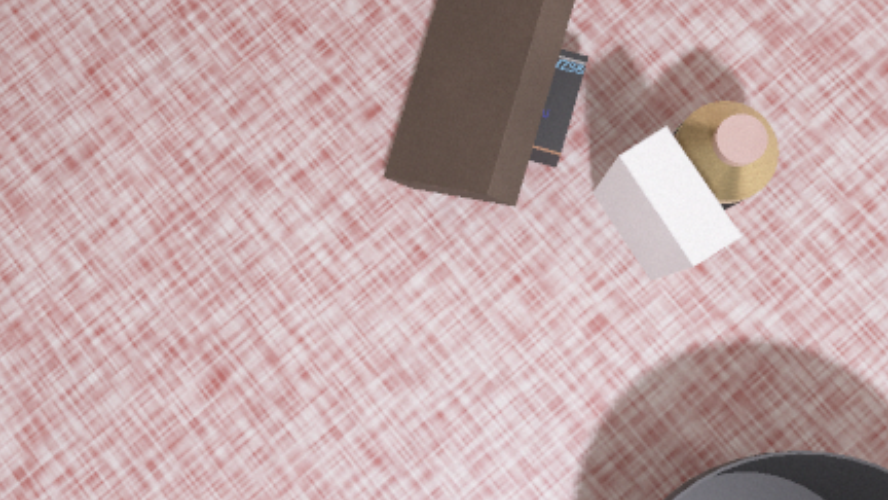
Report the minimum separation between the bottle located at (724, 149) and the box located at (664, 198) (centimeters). About 0.8 centimetres
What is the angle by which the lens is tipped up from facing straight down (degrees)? About 5°
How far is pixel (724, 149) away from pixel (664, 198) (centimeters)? About 6.0 centimetres
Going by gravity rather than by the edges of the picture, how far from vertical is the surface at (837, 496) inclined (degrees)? About 13°
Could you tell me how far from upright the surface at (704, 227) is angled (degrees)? About 90°
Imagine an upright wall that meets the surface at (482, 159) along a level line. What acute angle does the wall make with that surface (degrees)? About 47°
